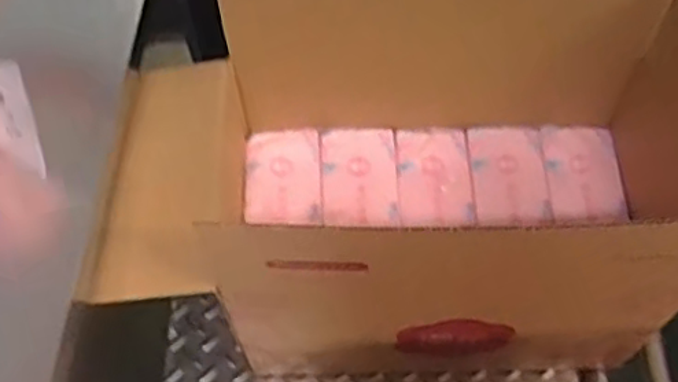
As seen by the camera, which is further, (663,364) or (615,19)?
(663,364)

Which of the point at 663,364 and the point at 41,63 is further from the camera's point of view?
the point at 663,364

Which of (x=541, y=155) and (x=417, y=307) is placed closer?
(x=417, y=307)

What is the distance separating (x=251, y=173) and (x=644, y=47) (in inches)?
17.16

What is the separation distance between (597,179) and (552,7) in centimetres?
20.0

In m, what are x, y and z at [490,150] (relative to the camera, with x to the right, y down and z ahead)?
(0.175, -0.046, 0.880)

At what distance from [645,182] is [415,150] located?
0.253 metres

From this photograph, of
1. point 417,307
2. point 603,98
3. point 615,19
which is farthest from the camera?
point 603,98

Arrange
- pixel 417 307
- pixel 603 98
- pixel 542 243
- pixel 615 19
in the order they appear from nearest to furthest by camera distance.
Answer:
pixel 542 243 < pixel 417 307 < pixel 615 19 < pixel 603 98

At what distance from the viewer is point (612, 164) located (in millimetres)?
862

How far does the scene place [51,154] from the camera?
2.635ft

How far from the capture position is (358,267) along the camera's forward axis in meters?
0.616

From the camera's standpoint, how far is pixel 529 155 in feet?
2.869

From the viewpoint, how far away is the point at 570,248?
1.941 feet

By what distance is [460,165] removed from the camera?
2.844ft

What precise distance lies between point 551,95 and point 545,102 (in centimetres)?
1.2

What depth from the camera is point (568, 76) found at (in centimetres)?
85.6

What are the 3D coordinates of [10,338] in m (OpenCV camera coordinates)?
(-0.348, 0.158, 0.828)

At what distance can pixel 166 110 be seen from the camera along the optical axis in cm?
76.5

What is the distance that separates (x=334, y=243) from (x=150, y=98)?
295mm

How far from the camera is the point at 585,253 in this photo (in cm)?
60.0

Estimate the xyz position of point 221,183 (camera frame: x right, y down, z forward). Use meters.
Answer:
(-0.115, -0.007, 0.766)
